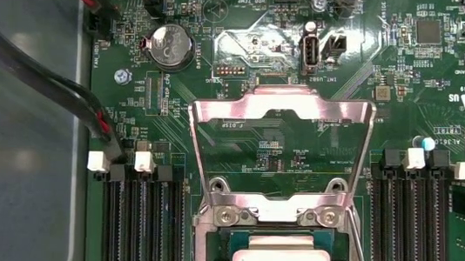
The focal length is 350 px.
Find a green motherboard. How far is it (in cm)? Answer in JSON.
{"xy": [396, 54], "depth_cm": 16.3}
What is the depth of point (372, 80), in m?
0.16
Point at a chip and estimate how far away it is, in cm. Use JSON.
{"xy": [427, 28], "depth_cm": 16.4}
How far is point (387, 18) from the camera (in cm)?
16.5
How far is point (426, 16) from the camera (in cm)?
16.4
